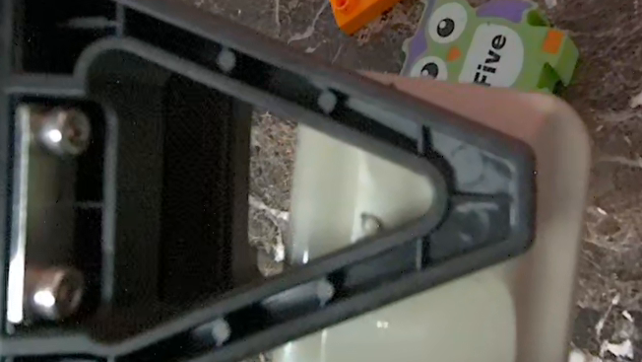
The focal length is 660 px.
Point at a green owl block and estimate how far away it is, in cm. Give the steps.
Location: (496, 43)
Endpoints: (416, 31), (578, 50)
Apparent size = sqrt((578 - 416)^2 + (50 - 31)^2) = 163 px
Real size ≈ 6.8 cm
Depth = focal length * real size / apparent size = 660 * 6.8 / 163 = 27.5 cm
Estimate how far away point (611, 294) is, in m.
0.233
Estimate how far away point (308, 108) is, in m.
0.096
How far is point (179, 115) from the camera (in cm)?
11.4
